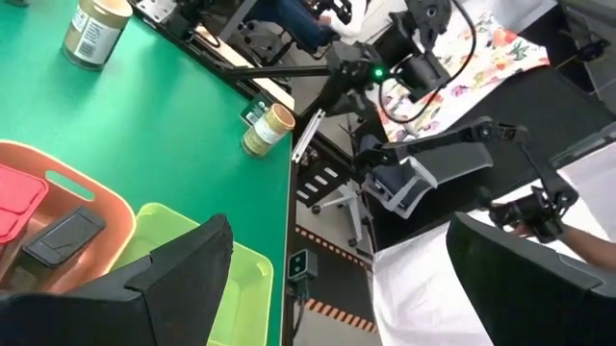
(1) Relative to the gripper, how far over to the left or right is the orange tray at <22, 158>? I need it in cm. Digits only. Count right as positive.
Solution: -27
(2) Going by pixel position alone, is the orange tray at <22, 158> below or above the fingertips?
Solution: Above
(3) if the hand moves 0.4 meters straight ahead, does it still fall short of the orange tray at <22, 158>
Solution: No
